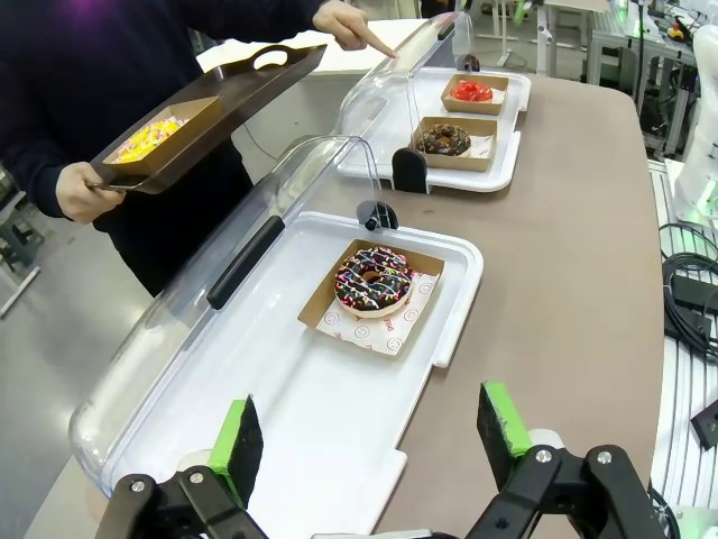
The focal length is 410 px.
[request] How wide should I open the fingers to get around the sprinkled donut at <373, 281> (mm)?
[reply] 89 mm
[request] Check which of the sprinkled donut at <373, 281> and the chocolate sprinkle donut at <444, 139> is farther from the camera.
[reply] the chocolate sprinkle donut
